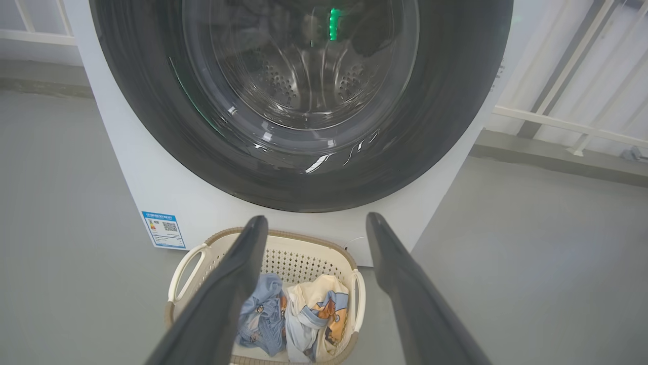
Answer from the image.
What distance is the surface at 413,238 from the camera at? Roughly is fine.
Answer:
It's roughly 52cm from the lens.
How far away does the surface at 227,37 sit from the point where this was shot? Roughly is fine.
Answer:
Approximately 33cm.
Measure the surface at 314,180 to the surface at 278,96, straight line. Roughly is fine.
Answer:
Best guess: 15cm.
